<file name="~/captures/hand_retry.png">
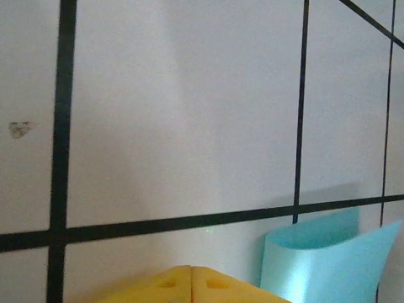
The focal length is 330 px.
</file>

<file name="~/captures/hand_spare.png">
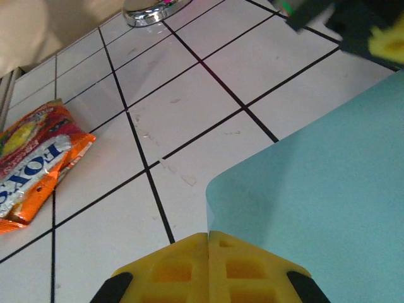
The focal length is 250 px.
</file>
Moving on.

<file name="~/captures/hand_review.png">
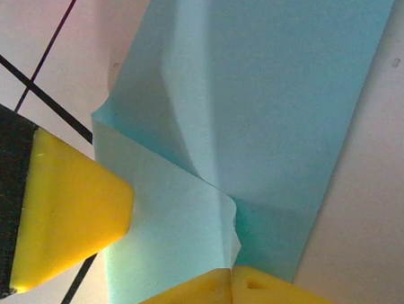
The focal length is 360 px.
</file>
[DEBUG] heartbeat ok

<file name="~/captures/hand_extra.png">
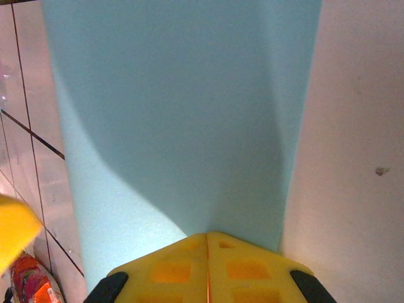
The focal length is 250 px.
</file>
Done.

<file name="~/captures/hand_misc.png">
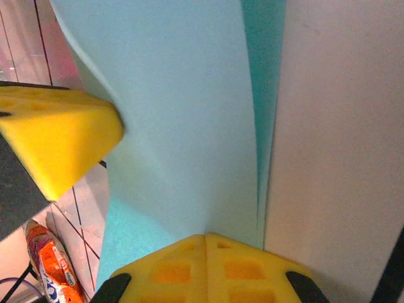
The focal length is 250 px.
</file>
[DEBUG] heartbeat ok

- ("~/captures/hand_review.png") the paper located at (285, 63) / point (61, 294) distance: 11.7 cm
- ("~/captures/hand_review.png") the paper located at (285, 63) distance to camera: 10.6 cm
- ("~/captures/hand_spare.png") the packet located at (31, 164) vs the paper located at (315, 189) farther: the packet
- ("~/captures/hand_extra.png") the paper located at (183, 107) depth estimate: 8.8 cm
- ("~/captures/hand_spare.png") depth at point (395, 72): 17.7 cm
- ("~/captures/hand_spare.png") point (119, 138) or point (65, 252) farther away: point (119, 138)
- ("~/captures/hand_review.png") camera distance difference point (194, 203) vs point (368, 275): 3.2 cm
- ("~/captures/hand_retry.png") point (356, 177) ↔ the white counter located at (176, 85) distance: 12.9 cm
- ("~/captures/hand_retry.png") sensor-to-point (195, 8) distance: 10.1 cm
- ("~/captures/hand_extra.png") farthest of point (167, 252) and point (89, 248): point (89, 248)
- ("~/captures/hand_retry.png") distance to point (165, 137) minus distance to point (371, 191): -10.3 cm
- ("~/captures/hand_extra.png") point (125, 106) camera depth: 11.2 cm
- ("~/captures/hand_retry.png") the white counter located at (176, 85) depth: 9.6 cm
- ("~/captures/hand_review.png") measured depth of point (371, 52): 9.1 cm
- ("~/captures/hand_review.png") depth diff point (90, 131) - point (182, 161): 3.3 cm
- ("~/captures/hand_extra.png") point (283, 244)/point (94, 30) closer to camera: point (283, 244)
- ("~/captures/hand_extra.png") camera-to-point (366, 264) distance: 6.0 cm
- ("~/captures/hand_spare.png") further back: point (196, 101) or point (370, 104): point (196, 101)
